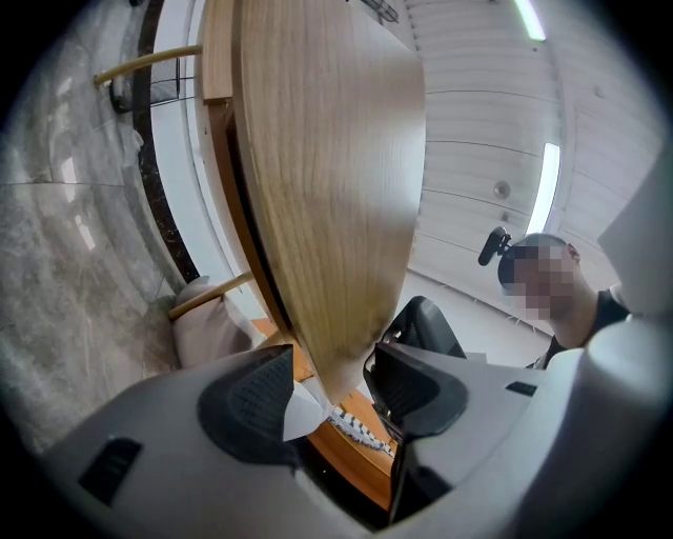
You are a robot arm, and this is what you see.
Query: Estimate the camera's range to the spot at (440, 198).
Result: 1969 mm
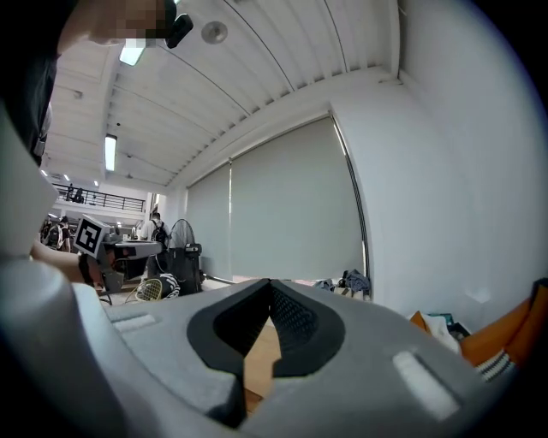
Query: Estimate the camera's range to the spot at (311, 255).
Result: 1320 mm
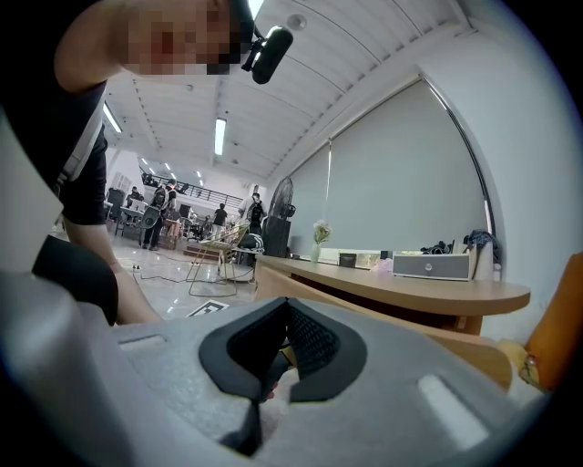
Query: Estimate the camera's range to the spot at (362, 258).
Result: 1297 mm
